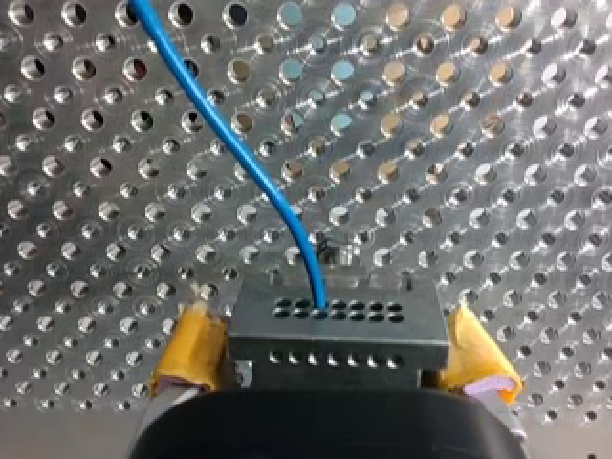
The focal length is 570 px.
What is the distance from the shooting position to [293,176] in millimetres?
247

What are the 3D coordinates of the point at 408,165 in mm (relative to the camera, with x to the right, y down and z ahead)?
(43, -27, 240)

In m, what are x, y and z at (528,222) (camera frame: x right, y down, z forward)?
(0.097, -0.003, 0.250)

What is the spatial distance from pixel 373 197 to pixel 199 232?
79 mm

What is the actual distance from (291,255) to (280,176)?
0.125ft

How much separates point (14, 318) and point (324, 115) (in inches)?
7.13

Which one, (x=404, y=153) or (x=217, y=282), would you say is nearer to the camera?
(x=404, y=153)

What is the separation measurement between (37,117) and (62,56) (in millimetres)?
29

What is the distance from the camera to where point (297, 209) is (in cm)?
25.2

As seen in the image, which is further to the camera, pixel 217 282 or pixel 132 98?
pixel 217 282

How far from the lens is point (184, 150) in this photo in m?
0.24

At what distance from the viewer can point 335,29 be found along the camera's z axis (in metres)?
0.22

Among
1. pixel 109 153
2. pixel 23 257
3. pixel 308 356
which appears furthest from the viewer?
pixel 23 257

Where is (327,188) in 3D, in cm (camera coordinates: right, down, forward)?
(0.9, -1.8, 24.7)

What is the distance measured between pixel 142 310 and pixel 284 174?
9.9 centimetres

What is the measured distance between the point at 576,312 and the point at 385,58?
0.15 metres

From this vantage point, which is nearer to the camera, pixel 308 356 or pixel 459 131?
pixel 308 356

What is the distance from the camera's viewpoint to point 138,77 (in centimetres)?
23.2

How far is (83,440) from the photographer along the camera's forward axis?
31.8cm

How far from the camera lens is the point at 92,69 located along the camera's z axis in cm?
23.4

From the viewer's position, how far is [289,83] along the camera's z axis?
0.23 meters

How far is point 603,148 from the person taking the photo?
0.23 meters

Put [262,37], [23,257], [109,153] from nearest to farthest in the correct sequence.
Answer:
1. [262,37]
2. [109,153]
3. [23,257]
